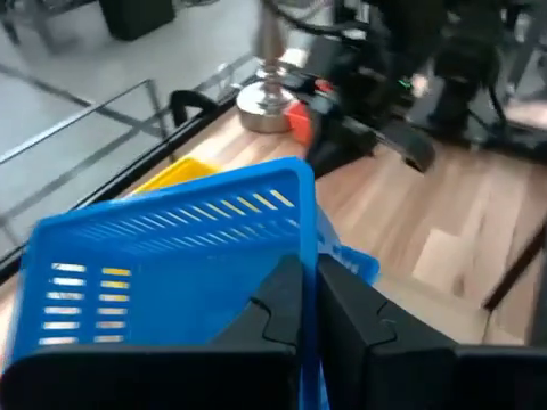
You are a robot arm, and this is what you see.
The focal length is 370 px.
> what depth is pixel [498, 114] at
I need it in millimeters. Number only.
559
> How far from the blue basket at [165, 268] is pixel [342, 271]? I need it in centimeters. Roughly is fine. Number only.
14
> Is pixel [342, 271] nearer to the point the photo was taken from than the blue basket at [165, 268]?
yes
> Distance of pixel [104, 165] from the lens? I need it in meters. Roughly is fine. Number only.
2.04
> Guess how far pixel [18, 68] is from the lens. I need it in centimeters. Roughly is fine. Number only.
296
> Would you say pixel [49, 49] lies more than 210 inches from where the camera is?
no
